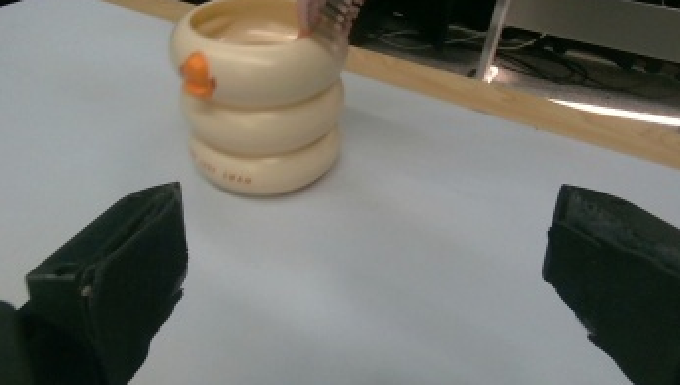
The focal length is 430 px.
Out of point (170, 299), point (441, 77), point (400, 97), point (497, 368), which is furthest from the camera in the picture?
point (441, 77)

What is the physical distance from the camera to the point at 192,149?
0.27 meters

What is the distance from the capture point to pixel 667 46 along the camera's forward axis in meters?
1.38

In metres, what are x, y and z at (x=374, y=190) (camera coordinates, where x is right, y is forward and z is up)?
(0.022, 0.284, 0.001)

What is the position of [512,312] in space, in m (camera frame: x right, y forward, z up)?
(0.087, 0.220, -0.061)

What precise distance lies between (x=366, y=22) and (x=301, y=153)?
1829 millimetres

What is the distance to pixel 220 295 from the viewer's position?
21.8 cm

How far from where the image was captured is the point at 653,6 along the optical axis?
132.3cm

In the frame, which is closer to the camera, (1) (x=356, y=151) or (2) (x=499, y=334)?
(2) (x=499, y=334)

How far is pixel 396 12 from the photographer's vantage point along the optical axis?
207.1cm

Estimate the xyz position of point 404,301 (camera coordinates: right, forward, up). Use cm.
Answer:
(3.3, 22.3, -5.6)

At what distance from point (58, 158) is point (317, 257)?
0.656 feet

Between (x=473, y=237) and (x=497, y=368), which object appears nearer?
(x=497, y=368)

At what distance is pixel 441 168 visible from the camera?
1.001ft

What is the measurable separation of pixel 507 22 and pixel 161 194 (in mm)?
1712

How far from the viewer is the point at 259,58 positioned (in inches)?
8.34

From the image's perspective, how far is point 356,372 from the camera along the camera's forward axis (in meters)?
0.19

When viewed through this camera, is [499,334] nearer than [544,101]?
Yes

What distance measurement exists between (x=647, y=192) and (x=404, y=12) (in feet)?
6.22

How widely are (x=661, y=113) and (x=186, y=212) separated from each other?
1876 millimetres

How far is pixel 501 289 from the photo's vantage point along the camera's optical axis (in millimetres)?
231

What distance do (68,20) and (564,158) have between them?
52.4 centimetres

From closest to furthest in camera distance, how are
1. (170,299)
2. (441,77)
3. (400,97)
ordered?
1. (170,299)
2. (400,97)
3. (441,77)
